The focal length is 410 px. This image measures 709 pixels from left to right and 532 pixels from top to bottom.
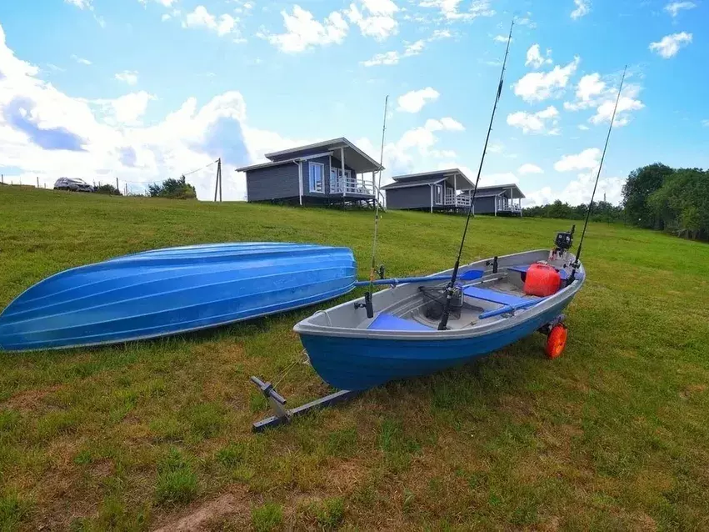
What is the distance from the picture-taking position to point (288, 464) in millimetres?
3303

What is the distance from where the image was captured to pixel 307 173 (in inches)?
1121

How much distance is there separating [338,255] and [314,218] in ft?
43.6

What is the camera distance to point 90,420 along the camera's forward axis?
12.2 feet

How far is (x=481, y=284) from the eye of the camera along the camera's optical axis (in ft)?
23.5

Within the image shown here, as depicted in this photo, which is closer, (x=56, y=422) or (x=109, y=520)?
(x=109, y=520)

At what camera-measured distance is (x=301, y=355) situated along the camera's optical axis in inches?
206

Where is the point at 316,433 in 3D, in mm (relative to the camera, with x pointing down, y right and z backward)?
(1524, -349, -3716)

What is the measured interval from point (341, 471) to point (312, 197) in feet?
89.7

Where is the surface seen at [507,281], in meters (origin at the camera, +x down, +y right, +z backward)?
(0.29, 2.89, -7.61)

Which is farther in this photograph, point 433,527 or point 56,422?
point 56,422

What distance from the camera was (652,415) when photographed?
458 cm

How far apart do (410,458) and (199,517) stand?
1.70 m

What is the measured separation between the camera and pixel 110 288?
16.9 ft

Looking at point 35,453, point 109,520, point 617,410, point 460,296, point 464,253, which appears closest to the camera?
point 109,520

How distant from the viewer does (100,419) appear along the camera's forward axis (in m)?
3.75

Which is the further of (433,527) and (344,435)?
(344,435)

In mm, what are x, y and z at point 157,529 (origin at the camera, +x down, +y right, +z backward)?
(1737, -1294, -2696)

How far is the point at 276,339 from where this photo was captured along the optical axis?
5758 mm

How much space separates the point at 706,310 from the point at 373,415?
9.40 metres

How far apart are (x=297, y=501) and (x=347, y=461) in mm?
576

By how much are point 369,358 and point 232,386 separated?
1.75m

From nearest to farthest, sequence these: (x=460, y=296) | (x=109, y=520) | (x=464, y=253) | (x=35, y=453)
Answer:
(x=109, y=520)
(x=35, y=453)
(x=460, y=296)
(x=464, y=253)
